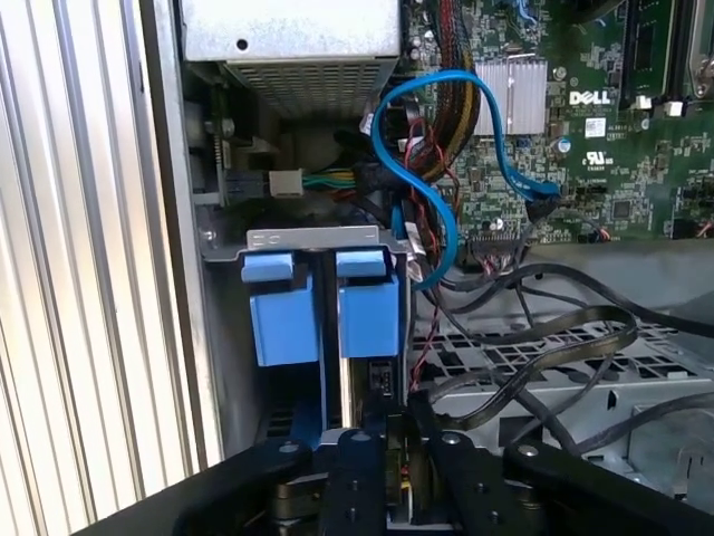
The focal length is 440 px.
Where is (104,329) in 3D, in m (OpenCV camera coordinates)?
(-0.173, 0.038, 0.300)

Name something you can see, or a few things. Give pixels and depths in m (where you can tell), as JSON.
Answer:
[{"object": "disk", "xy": [368, 314], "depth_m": 0.149}, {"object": "blue data cable", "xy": [450, 76]}]

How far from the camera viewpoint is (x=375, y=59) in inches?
5.17

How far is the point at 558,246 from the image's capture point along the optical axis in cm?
30.8

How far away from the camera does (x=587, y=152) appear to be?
0.934ft

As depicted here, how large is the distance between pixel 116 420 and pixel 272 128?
23.9 centimetres

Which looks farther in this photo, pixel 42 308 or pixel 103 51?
pixel 42 308

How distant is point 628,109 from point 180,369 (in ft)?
1.126

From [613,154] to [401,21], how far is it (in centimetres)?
22.1

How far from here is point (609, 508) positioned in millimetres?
80

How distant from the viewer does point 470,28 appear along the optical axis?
26.3 centimetres

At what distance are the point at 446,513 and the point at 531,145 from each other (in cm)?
25.3

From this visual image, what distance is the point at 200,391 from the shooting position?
14.7cm

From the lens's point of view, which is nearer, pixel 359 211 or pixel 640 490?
pixel 640 490

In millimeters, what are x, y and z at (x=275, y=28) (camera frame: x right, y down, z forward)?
(-23, -71, 126)

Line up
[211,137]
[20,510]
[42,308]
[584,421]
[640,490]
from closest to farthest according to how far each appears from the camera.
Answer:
[640,490]
[211,137]
[584,421]
[42,308]
[20,510]

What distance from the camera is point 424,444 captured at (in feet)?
0.367

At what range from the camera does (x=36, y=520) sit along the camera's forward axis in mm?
321
